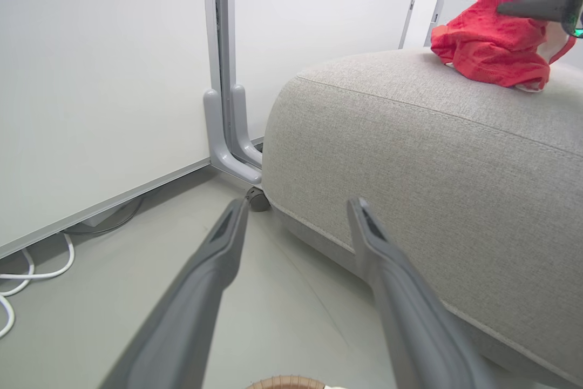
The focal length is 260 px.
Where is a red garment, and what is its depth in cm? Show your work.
Position in the image: (489, 41)
Endpoints: (450, 21), (549, 70)
Apparent span = sqrt((549 - 450)^2 + (70 - 21)^2) = 110 px
True span: about 12.4 cm
Distance from the camera = focal length * true span / apparent span = 260 * 12.4 / 110 = 29.3 cm
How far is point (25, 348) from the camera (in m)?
0.335
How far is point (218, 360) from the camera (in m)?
0.360
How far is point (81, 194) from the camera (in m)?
0.446
